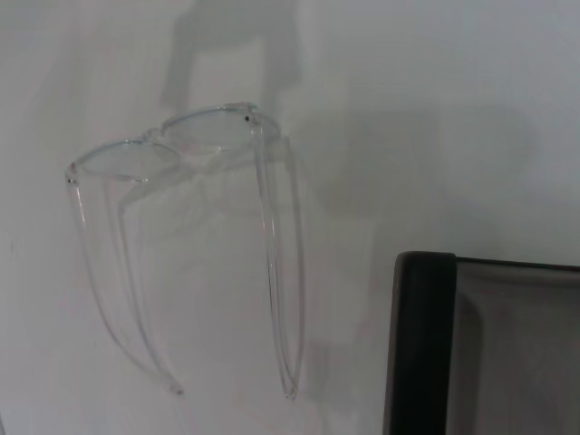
lens-to-surface at (x=296, y=418) distance: 27.9 centimetres.
closer to viewer the surface at (x=395, y=143) vs the surface at (x=237, y=341): The surface at (x=395, y=143).
distance camera to the surface at (x=373, y=127): 27.0 centimetres.
the surface at (x=271, y=115) depth (from camera): 30.6 centimetres.
the surface at (x=304, y=287) / the surface at (x=271, y=115) distance: 9.7 centimetres.
the surface at (x=373, y=127) to the surface at (x=546, y=67) straight line: 7.8 centimetres.
the surface at (x=546, y=67) camera depth: 22.8 centimetres.
